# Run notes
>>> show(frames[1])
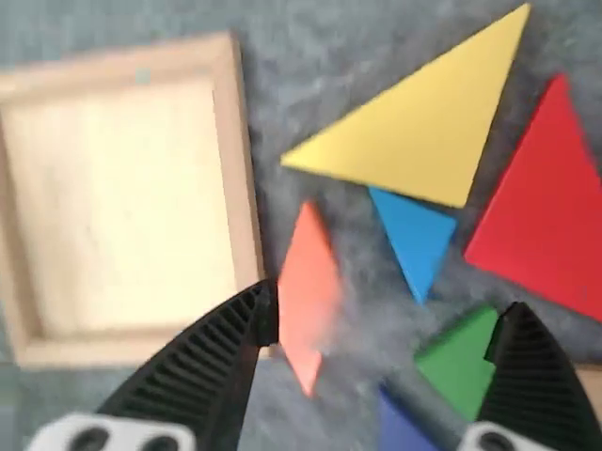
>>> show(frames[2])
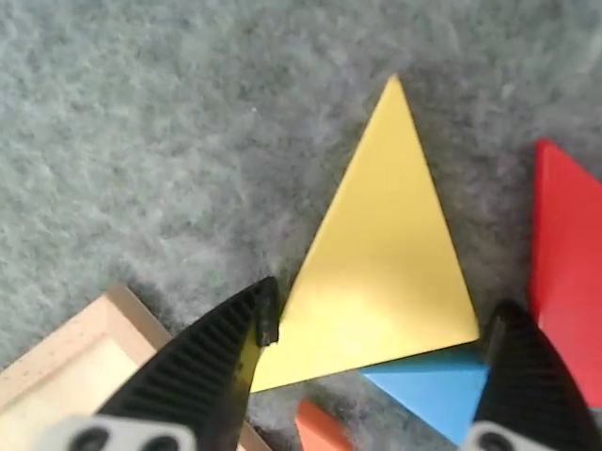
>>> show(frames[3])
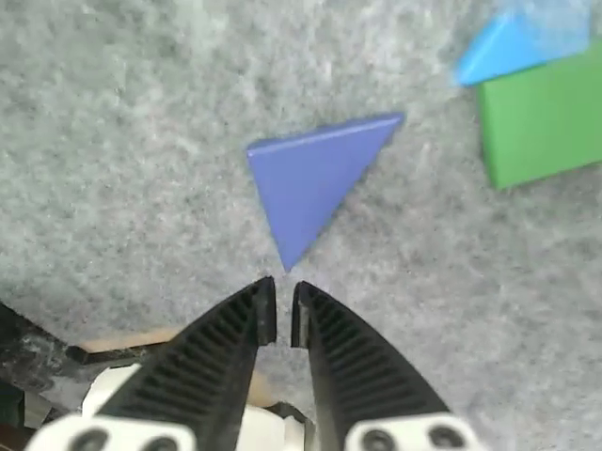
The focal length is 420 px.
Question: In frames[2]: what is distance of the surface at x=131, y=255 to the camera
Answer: I'd say 122 millimetres.

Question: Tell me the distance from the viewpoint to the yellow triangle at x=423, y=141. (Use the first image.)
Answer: Roughly 150 millimetres.

